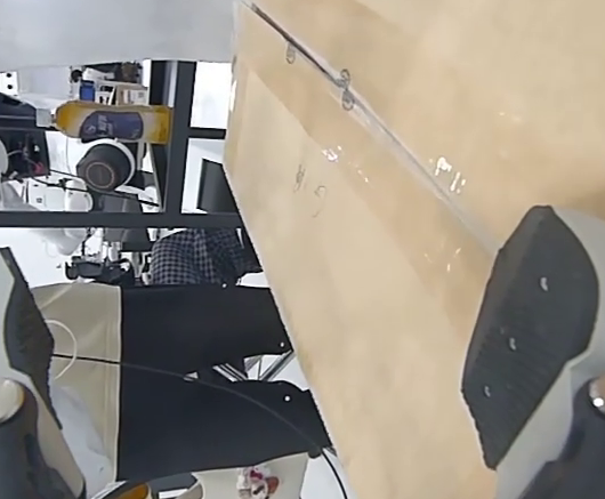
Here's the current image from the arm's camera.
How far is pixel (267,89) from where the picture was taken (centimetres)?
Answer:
Close to 25.7 centimetres.
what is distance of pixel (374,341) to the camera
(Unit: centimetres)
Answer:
Somewhere near 18.1 centimetres.
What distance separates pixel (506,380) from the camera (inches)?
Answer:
3.6 inches or so.
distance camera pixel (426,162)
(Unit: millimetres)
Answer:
Looks like 149 millimetres.
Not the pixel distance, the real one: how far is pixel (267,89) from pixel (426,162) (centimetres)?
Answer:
They're about 13.0 centimetres apart.
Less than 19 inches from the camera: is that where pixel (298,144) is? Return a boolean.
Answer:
true
